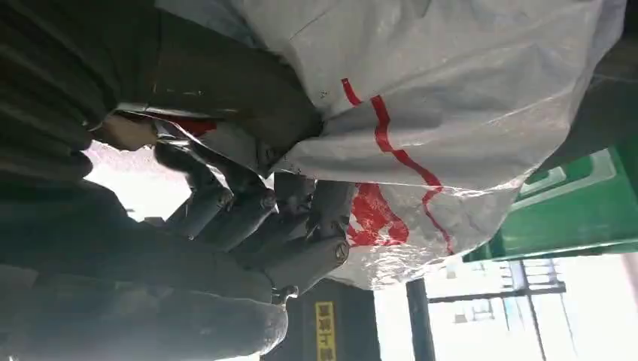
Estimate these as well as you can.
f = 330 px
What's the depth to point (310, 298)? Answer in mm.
407 millimetres

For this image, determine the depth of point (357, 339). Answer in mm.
406 millimetres

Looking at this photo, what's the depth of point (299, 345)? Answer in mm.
385 millimetres

